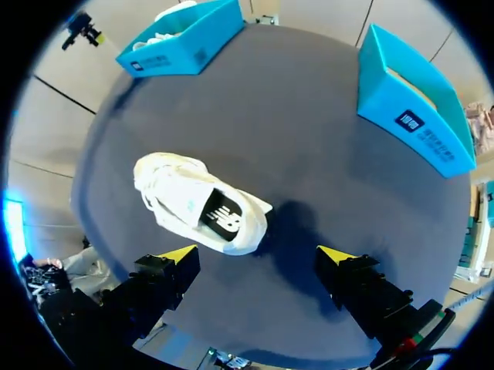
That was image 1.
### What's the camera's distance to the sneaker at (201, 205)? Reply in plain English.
The picture puts the sneaker at (201, 205) at a depth of 19.6 centimetres.

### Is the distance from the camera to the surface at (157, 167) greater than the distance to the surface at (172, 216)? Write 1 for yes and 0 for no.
1

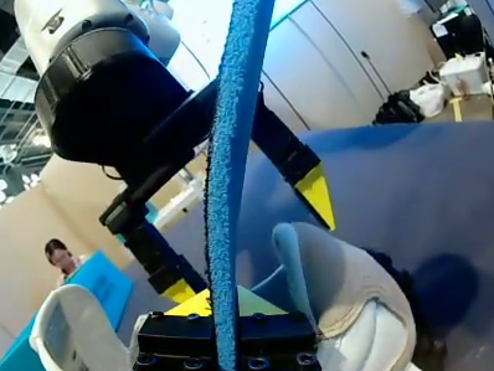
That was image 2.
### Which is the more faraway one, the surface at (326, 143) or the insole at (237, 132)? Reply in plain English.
Between the surface at (326, 143) and the insole at (237, 132), the one lying at greater depth is the surface at (326, 143).

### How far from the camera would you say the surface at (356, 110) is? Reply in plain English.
The distance from the camera to the surface at (356, 110) is 214.0 centimetres.

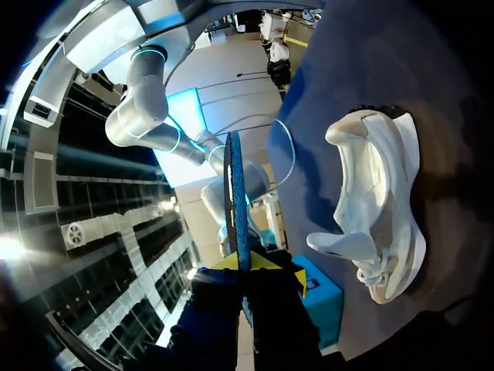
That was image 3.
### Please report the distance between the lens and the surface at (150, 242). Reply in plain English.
The estimated depth of the surface at (150, 242) from the camera is 398.2 centimetres.

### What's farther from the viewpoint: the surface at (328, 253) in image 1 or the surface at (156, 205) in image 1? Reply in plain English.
Depth comparison of the surface at (328, 253) in image 1 and the surface at (156, 205) in image 1: the farther is the surface at (156, 205) in image 1.

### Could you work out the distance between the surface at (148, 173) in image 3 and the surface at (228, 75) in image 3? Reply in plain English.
The Euclidean distance from the surface at (148, 173) in image 3 to the surface at (228, 75) in image 3 measures 401.3 centimetres.

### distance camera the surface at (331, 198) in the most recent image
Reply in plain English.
The surface at (331, 198) in the most recent image lies at roughly 38.6 centimetres from the camera.

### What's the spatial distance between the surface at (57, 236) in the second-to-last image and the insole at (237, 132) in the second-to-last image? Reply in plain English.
Straight-line distance, the surface at (57, 236) in the second-to-last image to the insole at (237, 132) in the second-to-last image: 284.9 centimetres.

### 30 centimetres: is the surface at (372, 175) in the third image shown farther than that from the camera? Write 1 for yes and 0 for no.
0

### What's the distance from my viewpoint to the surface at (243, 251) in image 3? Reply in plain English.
The surface at (243, 251) in image 3 appears at a camera distance of 9.0 centimetres.

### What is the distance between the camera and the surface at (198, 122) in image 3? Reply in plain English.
The surface at (198, 122) in image 3 is at a depth of 153.5 centimetres.

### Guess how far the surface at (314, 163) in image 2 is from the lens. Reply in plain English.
The surface at (314, 163) in image 2 lies at roughly 14.2 centimetres from the camera.

